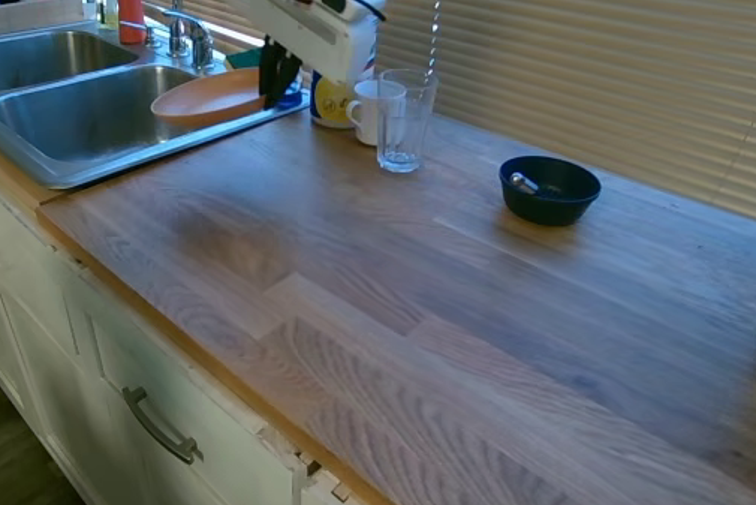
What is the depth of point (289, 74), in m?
0.722
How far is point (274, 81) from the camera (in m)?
0.729
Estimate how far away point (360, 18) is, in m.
0.615
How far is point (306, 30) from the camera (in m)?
0.659
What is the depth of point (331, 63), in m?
0.654
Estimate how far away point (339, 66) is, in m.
0.649
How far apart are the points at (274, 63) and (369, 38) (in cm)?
13.2
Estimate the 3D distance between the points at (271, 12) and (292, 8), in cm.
3.0
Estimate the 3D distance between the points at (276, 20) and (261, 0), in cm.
2.9
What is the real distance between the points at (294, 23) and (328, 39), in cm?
5.0
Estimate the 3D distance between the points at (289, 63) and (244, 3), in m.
0.089
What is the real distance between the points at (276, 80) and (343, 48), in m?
0.122
